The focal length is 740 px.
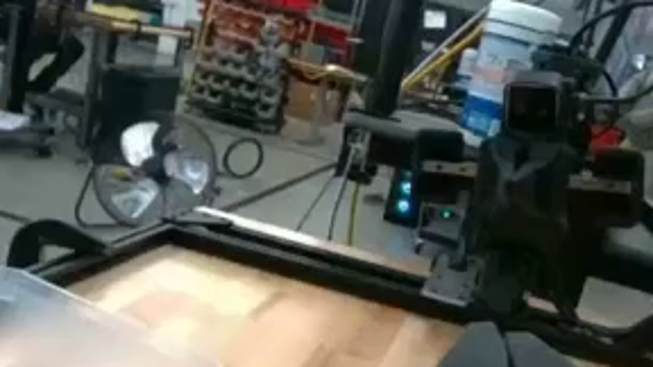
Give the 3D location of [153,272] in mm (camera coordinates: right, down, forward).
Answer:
(-124, 67, 564)

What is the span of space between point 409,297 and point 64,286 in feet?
0.822

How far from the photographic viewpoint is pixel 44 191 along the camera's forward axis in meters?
2.974

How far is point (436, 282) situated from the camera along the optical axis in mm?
625

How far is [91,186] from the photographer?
3071 millimetres

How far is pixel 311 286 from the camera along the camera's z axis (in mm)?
585

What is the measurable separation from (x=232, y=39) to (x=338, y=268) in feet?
12.757

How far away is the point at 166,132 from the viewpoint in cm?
335.7

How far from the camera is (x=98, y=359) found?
0.424 meters

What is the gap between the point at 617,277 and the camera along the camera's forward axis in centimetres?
68.9

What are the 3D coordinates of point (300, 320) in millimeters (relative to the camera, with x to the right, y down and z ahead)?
(-17, 98, 525)

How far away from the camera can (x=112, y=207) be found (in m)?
2.899

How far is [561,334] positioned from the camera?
23.81 inches

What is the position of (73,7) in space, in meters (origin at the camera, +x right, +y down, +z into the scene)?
(-1.206, -0.849, 3.885)
